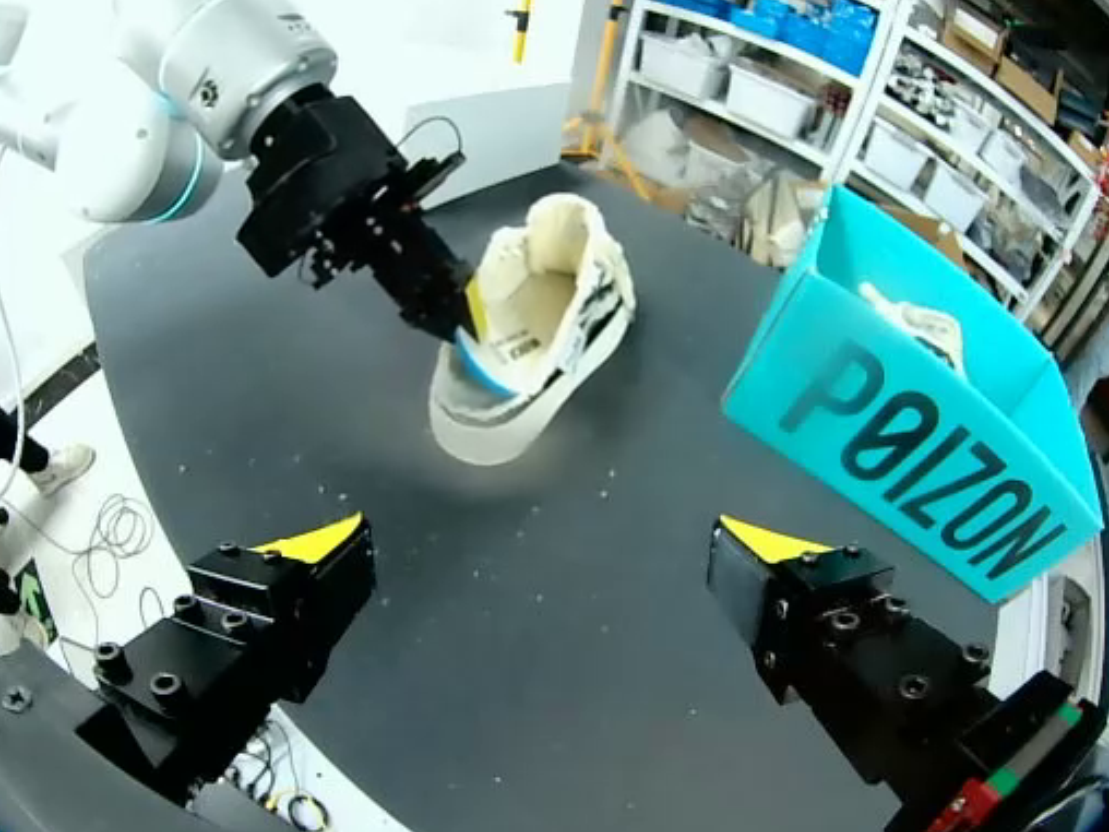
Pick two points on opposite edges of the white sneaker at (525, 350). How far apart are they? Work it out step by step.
Actual size ≈ 19.4 cm
Edge pixels: (470, 461), (596, 209)
Size in pixels = √((596 - 470)² + (461 - 209)²) = 282 px
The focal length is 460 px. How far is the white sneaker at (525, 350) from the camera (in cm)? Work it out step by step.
Depth = focal length · actual size / size in pixels = 460 · 19.4 / 282 = 31.6 cm
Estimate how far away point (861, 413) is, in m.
0.286
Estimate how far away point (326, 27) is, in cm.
114.7
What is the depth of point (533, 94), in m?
0.542
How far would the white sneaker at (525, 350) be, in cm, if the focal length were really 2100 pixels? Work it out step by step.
Depth = focal length · actual size / size in pixels = 2100 · 19.4 / 282 = 144.5 cm
